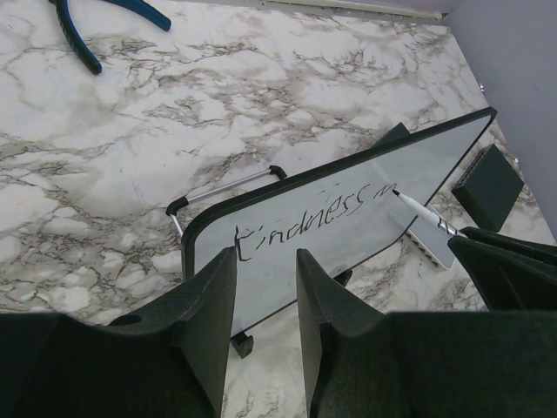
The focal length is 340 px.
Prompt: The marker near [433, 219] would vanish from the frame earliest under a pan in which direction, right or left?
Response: left

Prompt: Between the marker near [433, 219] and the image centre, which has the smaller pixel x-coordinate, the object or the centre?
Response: the centre

